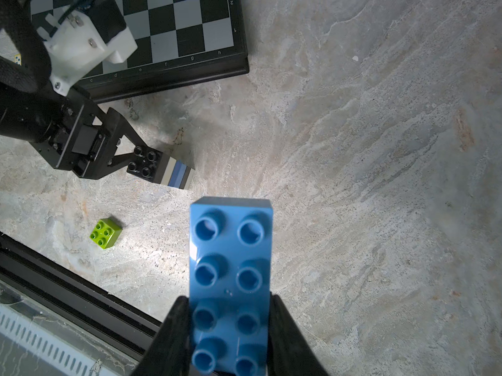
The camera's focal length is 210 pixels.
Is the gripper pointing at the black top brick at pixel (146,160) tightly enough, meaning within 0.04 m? No
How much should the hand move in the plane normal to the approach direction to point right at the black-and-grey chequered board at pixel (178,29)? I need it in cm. Left by 6.9 cm; up by 14.0 cm
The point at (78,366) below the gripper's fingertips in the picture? Yes
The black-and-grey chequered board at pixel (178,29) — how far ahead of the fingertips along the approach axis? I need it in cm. 30.1 cm
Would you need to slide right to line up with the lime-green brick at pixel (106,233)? No
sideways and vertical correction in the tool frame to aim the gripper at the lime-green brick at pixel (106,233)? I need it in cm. Left by 18.3 cm; down by 11.8 cm
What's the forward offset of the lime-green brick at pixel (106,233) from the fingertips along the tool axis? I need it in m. 0.193 m
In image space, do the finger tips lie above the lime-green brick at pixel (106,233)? No
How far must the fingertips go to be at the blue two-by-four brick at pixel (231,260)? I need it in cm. 3.2 cm
